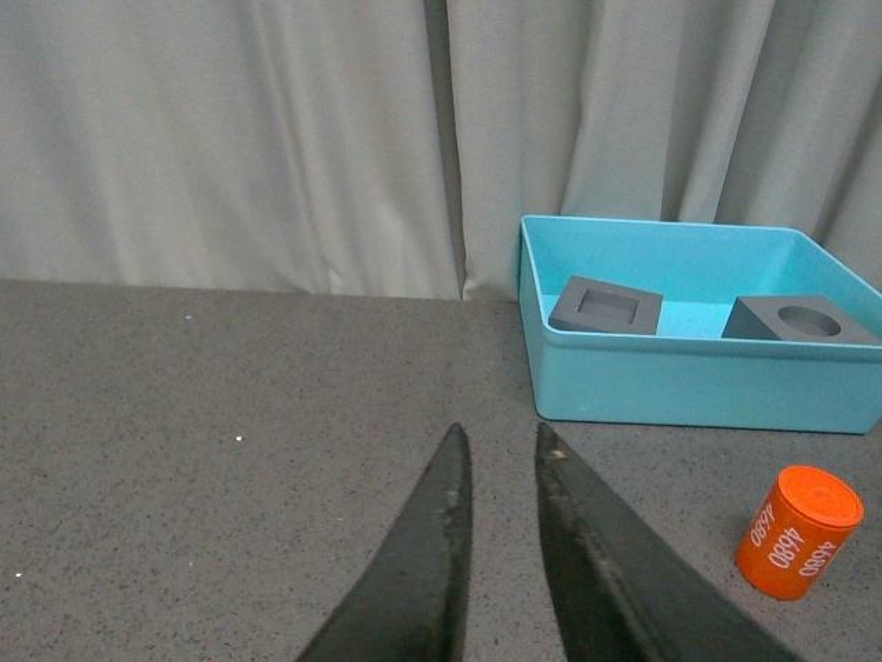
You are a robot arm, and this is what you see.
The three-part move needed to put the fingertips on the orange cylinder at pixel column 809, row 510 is 208 mm to the right, 181 mm down and 148 mm forward.
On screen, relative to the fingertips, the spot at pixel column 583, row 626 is lower.
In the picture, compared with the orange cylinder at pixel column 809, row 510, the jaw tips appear higher.
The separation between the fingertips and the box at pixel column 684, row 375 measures 394 mm.
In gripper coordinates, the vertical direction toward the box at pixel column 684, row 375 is down.
